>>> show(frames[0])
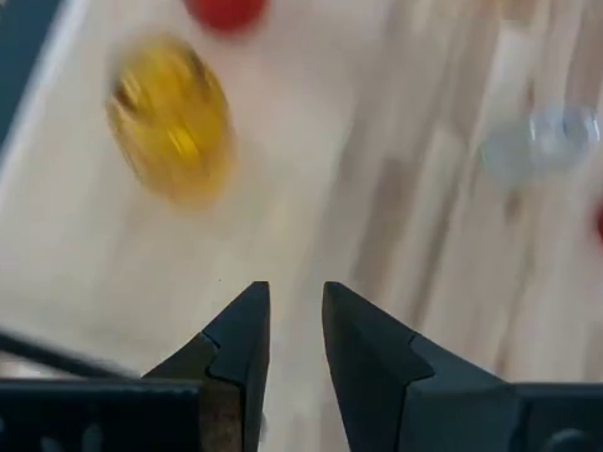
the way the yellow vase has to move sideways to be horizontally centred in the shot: right.
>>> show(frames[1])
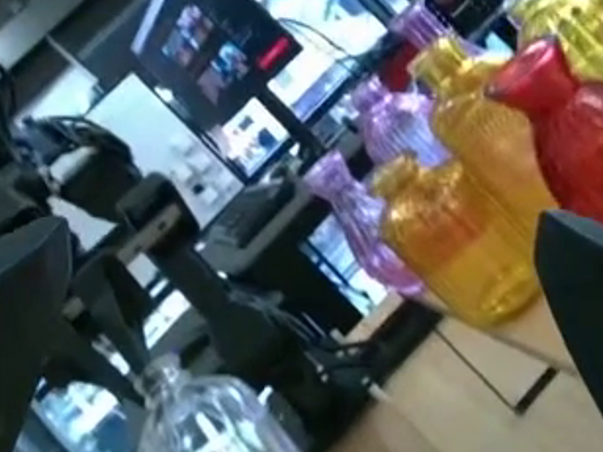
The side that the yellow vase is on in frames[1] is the right.
